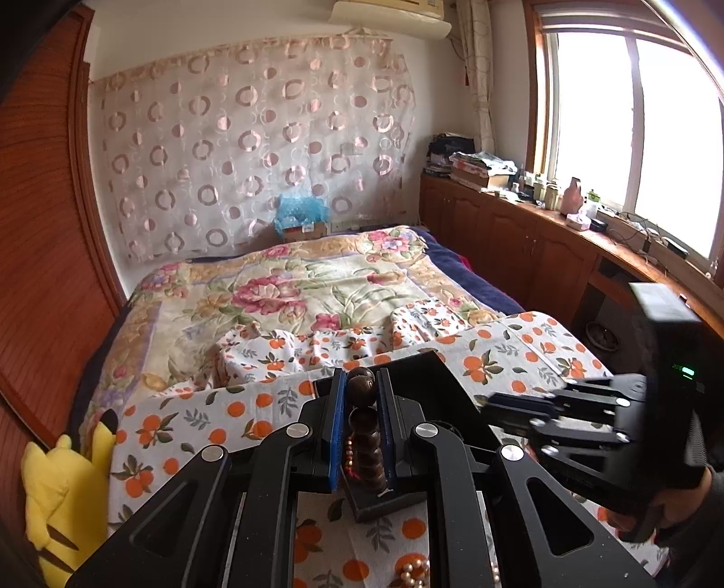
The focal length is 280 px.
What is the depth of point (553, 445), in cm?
12.1
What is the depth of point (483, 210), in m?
1.548
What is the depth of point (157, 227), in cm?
150.9
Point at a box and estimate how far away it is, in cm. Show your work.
Pixel: (310, 231)
Edges: (282, 237), (327, 228)
Size in the image = √((327 − 282)² + (237 − 228)²) = 46 px
Real size ≈ 30.2 cm
Depth = focal length × real size ÷ size in the image = 280 × 30.2 ÷ 46 = 183.8 cm
